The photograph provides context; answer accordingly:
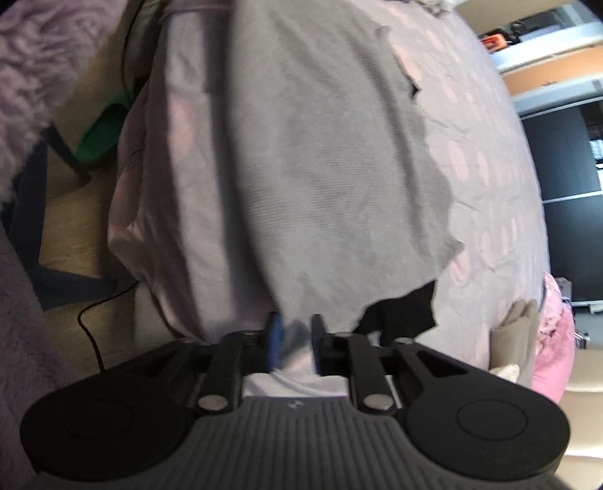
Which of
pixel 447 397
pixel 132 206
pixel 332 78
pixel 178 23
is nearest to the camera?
pixel 447 397

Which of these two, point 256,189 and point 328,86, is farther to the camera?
point 328,86

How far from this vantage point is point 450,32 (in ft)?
1.884

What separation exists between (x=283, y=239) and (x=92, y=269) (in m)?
0.594

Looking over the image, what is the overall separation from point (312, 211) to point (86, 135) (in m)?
0.606

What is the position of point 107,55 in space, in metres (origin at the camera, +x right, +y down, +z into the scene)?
(-0.597, -0.605, 0.552)

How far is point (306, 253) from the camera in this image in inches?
8.06

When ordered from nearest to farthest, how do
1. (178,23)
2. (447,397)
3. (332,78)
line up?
(447,397) < (178,23) < (332,78)

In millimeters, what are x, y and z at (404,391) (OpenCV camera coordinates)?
(29, 39, 67)

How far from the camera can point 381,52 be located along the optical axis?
275 mm

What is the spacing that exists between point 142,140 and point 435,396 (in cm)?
37.8

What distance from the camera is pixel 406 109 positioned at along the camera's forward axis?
298mm

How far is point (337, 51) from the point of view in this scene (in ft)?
0.796

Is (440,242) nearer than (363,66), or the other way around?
(363,66)

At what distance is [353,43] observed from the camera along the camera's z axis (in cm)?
25.1

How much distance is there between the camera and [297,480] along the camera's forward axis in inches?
1.34

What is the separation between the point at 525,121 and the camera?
4.955 ft

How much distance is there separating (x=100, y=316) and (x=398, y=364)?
0.715 metres

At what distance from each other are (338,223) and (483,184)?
41.8 cm

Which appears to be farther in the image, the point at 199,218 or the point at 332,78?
the point at 332,78

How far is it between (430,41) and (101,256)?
89.5 cm

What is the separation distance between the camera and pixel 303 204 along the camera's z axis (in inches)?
8.30

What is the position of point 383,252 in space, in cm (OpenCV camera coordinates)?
(7.6, 0.1, 25.1)
